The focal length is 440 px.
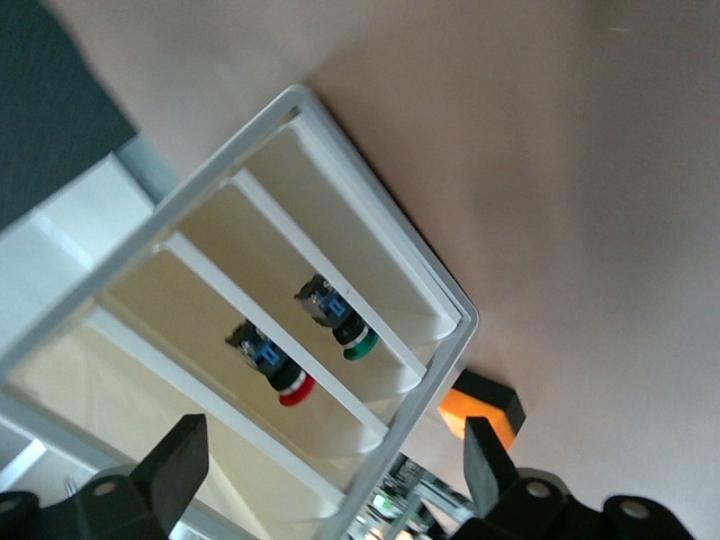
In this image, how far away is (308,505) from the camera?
15.00 inches

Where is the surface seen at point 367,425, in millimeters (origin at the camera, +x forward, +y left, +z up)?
(376, -3, -131)

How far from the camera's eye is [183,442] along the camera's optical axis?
129 mm

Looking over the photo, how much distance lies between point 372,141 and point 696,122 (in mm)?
213

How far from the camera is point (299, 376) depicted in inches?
14.25

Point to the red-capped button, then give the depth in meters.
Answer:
(291, 387), 0.362 meters

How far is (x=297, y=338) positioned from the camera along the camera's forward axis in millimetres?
383

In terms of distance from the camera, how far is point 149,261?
0.306 metres

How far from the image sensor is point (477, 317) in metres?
0.442

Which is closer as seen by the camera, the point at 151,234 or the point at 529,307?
the point at 151,234

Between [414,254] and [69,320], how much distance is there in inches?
10.64

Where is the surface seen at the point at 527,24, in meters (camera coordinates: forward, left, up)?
(0.209, -0.079, 0.121)

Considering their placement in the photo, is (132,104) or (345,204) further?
(132,104)

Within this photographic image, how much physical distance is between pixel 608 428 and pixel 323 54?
0.447 metres

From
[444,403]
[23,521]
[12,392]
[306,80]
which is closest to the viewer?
[23,521]

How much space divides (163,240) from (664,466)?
1.657ft

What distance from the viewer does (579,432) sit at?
498mm

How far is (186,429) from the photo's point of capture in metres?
0.137
